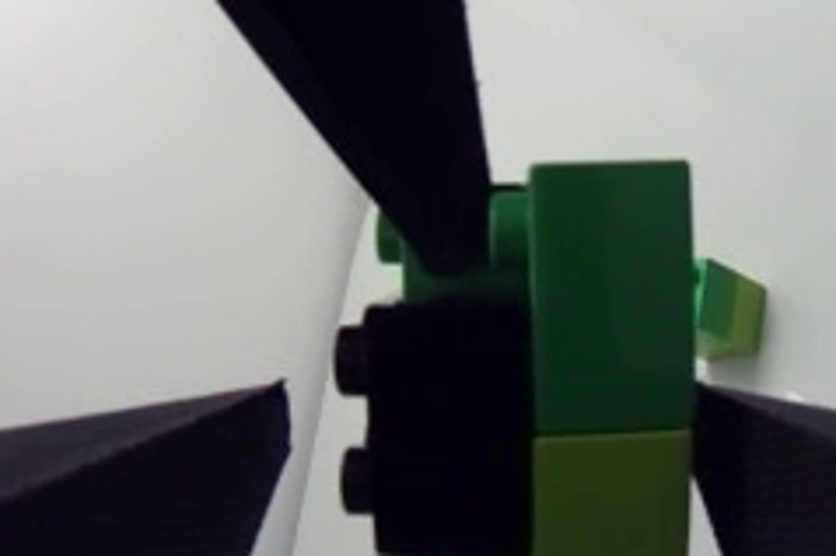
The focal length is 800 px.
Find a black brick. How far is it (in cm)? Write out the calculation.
Pixel: (431, 438)
Opposite edges: (369, 421), (529, 421)
Apparent size = 529 − 369 = 160 px
Actual size ≈ 1.9 cm
Distance = focal length × actual size ÷ apparent size = 800 × 1.9 ÷ 160 = 9.5 cm
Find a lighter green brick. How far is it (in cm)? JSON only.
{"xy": [613, 543], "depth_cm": 8.7}
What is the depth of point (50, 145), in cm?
77.2
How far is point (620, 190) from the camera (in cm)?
9.0
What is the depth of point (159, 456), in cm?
7.1
